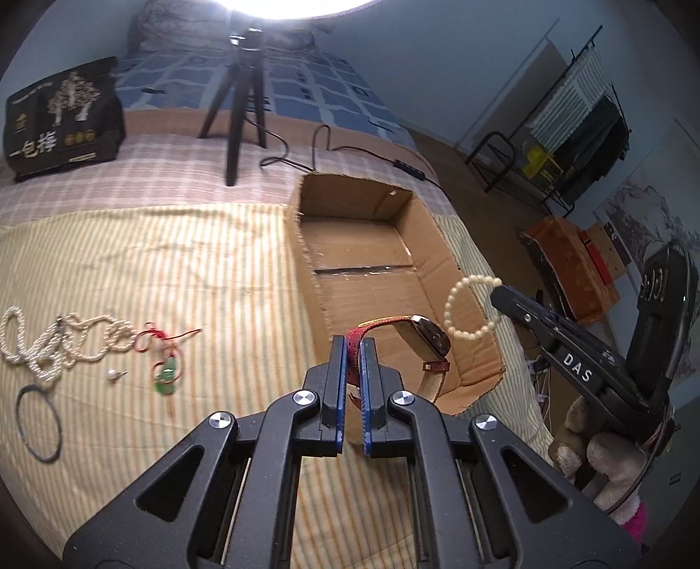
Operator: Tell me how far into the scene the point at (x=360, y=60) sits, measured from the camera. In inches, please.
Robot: approximately 47.6in
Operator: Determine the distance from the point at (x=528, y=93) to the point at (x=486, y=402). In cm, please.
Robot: approximately 232.5cm
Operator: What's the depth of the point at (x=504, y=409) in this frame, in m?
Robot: approximately 0.290m
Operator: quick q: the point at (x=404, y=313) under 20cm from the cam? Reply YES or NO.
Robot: NO
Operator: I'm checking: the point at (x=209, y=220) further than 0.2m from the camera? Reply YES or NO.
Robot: YES
